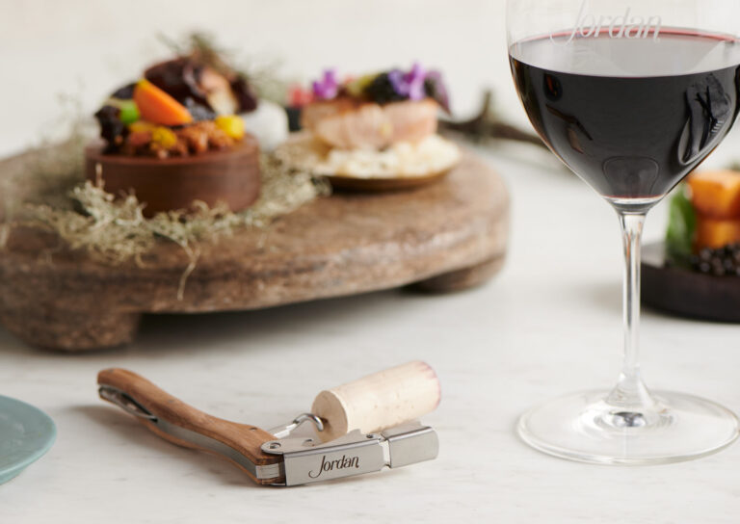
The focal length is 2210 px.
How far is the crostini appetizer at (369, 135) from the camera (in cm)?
122.3
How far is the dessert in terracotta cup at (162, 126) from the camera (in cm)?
112.0
